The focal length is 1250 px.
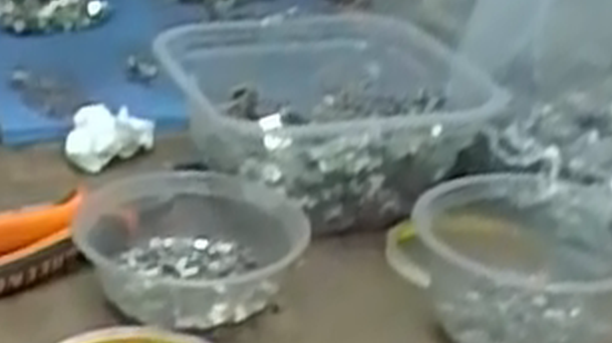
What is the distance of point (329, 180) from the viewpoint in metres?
0.68

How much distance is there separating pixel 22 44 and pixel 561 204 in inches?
18.17

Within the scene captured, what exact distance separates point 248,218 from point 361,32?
0.18 meters

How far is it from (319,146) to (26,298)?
0.17 metres

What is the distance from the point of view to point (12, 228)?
25.38 inches

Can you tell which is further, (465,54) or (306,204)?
(465,54)

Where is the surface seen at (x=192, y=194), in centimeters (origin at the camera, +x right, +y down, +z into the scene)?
(-6.1, 1.2, 67.4)

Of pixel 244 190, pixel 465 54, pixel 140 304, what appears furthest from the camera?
pixel 465 54

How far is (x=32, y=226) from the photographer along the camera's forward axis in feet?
2.15

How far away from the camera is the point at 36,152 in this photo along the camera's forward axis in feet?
2.55

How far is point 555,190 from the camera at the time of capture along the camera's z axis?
2.346 ft

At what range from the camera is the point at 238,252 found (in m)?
0.65

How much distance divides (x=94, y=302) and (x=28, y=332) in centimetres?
4.2

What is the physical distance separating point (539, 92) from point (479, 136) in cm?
8.8

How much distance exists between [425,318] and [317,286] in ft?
0.21

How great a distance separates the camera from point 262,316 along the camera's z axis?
2.016ft

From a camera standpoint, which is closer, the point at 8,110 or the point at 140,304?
the point at 140,304

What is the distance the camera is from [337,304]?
0.65m

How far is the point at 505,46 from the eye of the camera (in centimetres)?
76.6

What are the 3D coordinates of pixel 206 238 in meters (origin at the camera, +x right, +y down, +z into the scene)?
(-0.053, 0.036, 0.663)

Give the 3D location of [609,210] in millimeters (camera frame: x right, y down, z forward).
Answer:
(167, 22, 704)

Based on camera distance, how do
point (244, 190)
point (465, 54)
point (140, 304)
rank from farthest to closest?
point (465, 54) > point (244, 190) > point (140, 304)

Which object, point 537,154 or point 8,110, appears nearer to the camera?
point 537,154
